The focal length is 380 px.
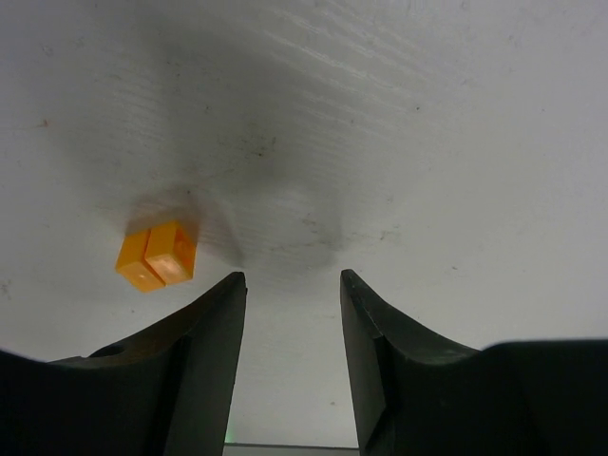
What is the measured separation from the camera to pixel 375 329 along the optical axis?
87 millimetres

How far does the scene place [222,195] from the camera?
130 mm

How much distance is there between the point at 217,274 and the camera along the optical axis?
0.159 m

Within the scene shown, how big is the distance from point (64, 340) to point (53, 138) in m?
0.114

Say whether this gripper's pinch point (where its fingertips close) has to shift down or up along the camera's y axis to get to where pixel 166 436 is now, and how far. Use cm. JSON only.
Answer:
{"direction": "down", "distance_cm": 1.9}

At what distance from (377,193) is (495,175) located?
0.045 metres

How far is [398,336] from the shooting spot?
0.267 feet

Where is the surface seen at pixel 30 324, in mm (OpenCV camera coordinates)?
(-123, 42, 166)

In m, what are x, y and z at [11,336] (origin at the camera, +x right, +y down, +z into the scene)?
(-0.135, 0.049, 0.171)

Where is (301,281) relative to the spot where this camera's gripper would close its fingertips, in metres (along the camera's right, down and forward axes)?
(0.003, 0.004, 0.021)

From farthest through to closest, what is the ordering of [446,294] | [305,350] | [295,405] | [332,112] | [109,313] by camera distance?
[295,405] → [305,350] → [446,294] → [109,313] → [332,112]

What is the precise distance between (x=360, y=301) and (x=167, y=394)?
2.25 inches

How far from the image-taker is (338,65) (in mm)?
104

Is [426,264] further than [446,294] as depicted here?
No

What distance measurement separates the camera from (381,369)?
0.072m

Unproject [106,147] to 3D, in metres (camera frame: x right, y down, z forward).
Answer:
(-0.060, -0.025, 0.112)

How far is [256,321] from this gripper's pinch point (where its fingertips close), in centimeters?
5.0

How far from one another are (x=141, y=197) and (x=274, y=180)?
45mm

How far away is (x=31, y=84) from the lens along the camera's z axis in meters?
0.097

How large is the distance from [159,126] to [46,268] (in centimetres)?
8.0

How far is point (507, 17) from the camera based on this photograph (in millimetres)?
101

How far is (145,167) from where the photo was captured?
0.389ft

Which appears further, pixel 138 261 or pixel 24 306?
pixel 24 306

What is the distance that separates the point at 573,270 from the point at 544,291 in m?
0.018

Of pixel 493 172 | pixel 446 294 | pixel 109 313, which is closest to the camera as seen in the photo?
pixel 493 172

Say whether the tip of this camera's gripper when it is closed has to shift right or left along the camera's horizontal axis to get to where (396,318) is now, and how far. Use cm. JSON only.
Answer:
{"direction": "right", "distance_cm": 2.8}

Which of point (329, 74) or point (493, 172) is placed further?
point (493, 172)
